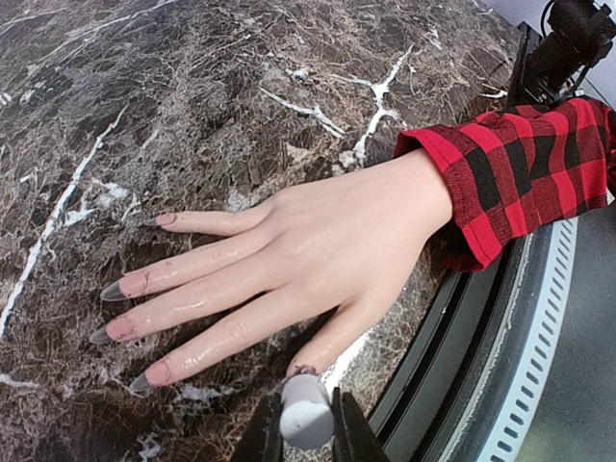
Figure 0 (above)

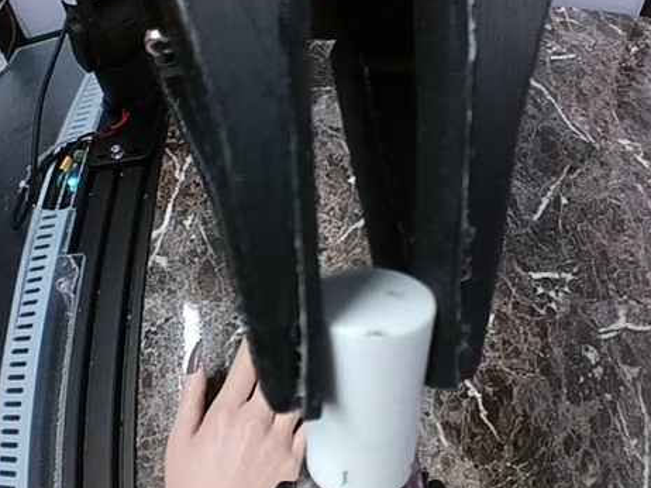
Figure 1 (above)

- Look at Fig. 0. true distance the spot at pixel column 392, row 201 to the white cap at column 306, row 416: 5 inches
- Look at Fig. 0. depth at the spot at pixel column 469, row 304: 8 inches
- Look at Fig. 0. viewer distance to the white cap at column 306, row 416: 3 inches
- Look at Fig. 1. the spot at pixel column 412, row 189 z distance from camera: 3 inches
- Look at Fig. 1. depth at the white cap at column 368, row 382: 2 inches
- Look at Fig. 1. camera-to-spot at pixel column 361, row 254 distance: 15 inches
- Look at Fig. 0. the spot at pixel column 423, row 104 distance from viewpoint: 10 inches
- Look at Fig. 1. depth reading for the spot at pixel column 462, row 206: 2 inches
